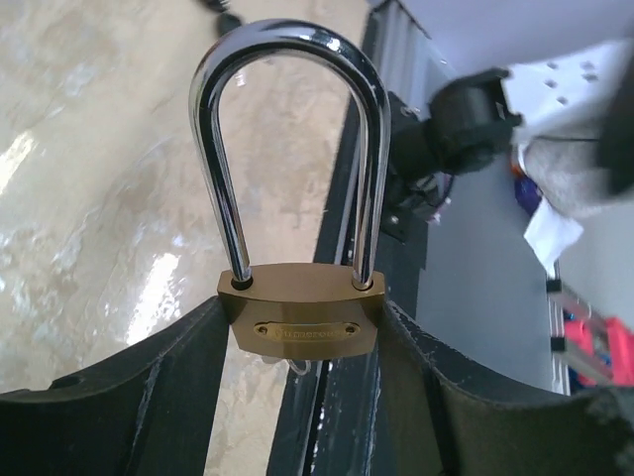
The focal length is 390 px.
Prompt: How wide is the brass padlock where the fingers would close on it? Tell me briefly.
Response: roughly 4.7 cm

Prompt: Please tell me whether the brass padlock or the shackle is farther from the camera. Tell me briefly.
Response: My answer is the brass padlock.

